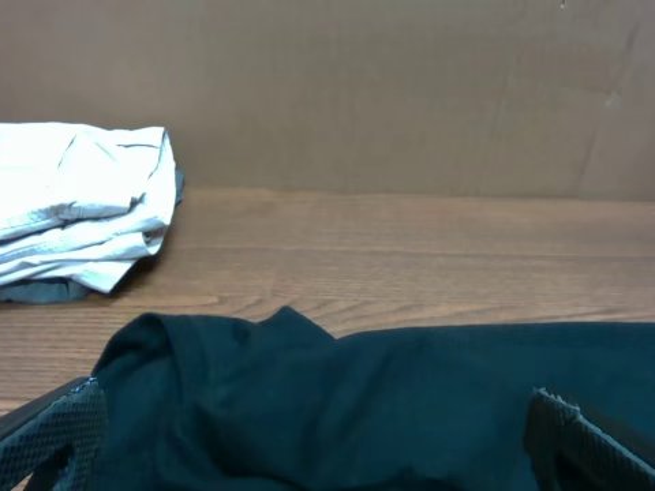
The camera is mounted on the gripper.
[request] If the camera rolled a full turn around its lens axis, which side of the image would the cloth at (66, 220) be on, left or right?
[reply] left
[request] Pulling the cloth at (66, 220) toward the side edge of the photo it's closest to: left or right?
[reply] left
